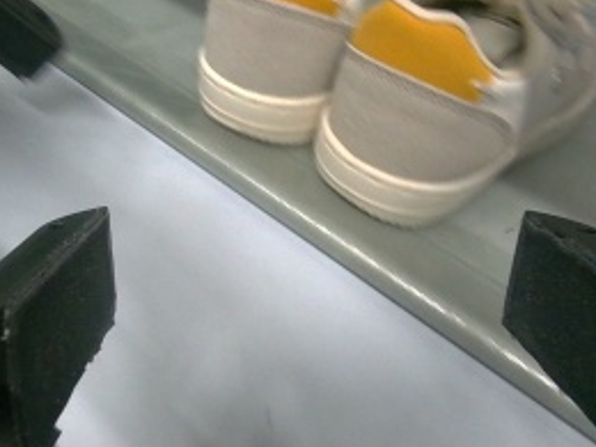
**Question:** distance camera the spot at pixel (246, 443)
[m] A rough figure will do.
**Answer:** Roughly 0.13 m.

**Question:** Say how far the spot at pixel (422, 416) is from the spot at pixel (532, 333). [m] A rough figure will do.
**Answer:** Roughly 0.06 m.

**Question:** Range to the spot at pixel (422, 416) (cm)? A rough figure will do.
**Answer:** Roughly 14 cm.

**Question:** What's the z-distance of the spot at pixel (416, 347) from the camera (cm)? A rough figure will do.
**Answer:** Roughly 15 cm.

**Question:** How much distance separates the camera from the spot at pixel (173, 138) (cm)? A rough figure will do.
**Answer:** Roughly 19 cm.

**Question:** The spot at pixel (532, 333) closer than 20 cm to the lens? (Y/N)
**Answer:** Y.

